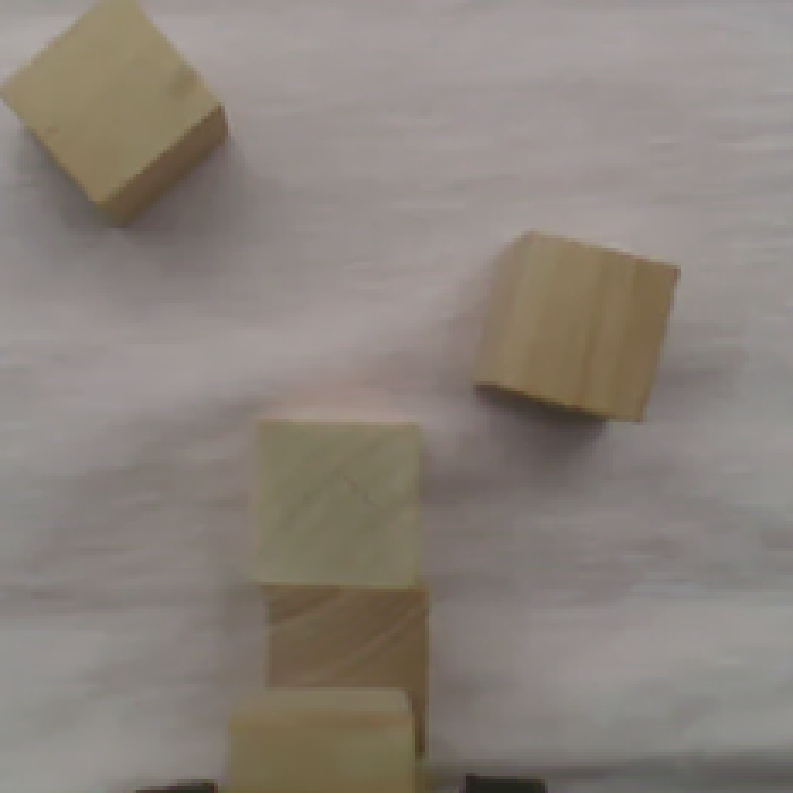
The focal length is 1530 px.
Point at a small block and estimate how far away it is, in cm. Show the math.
Position in the image: (348, 634)
Edge pixels: (267, 667), (427, 667)
Span in the image = 427 - 267 = 160 px
Actual span ≈ 2.9 cm
Depth = focal length · actual span / span in the image = 1530 · 2.9 / 160 = 27.7 cm
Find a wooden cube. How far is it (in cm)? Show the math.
Position in the image: (335, 464)
Edge pixels: (338, 423), (338, 587)
Span in the image = 587 - 423 = 164 px
Actual span ≈ 3.0 cm
Depth = focal length · actual span / span in the image = 1530 · 3.0 / 164 = 28.0 cm
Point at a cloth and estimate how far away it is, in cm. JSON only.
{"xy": [743, 28], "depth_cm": 31.2}
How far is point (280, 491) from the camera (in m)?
0.280
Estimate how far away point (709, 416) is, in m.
0.310
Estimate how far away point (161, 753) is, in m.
0.305
